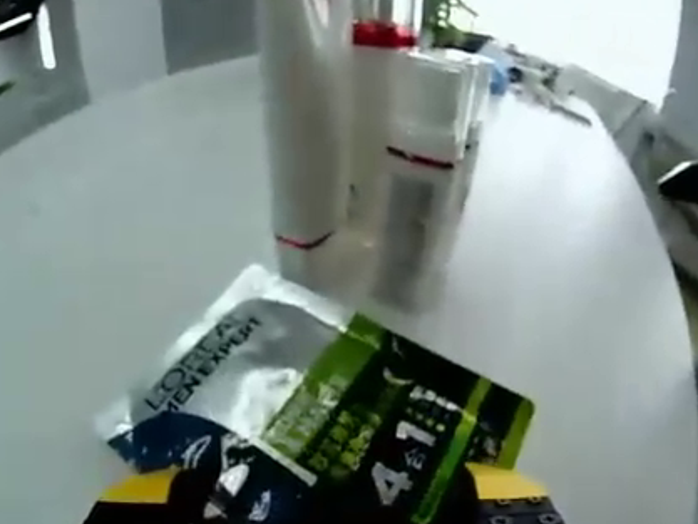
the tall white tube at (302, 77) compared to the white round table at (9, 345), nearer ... tall white tube
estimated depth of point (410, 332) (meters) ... 0.169
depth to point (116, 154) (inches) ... 13.7
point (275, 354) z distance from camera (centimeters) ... 14.9
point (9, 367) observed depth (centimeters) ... 12.6
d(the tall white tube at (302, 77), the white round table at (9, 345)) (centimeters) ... 22.0
